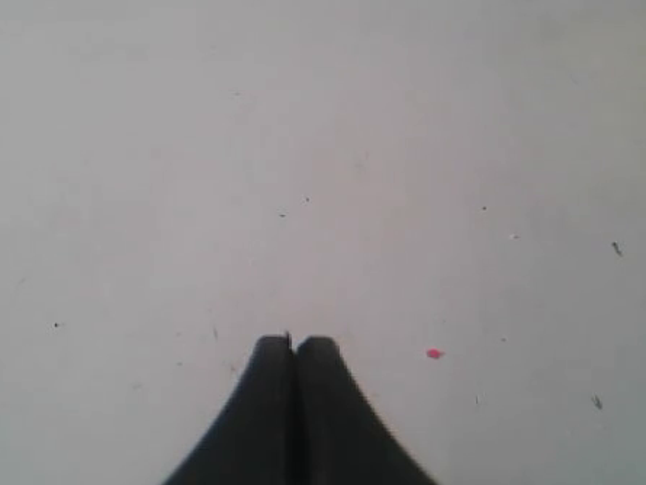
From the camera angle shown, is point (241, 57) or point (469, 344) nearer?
point (469, 344)

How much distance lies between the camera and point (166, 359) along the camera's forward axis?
0.24m

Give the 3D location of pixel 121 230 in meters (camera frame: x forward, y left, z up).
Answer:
(0.284, 0.081, 0.005)

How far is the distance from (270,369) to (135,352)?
0.15 meters

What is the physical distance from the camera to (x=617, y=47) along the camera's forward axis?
34.9 cm

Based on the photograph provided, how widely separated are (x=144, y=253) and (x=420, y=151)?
0.12 metres

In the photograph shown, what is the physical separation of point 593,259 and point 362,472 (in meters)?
0.21

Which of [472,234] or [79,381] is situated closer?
[79,381]

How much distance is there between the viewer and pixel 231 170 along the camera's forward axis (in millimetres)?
305

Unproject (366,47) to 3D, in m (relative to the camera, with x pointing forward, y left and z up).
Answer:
(0.358, -0.022, 0.099)

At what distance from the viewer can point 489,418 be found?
22.5cm

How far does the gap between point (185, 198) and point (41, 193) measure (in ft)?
0.21

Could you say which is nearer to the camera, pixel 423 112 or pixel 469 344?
pixel 469 344

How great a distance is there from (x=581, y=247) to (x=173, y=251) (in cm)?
15.3

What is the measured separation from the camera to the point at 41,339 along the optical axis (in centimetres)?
25.0

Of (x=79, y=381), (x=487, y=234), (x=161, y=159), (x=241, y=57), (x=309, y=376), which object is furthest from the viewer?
(x=241, y=57)

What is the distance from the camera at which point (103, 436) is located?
0.736 feet

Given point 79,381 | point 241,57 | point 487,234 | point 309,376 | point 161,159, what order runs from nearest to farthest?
1. point 309,376
2. point 79,381
3. point 487,234
4. point 161,159
5. point 241,57

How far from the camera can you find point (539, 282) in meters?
0.26

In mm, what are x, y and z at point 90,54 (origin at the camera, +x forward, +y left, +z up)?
(366, 122, 99)

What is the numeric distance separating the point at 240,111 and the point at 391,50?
8.5 centimetres

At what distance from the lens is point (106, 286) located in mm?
265

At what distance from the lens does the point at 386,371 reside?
23.7 cm
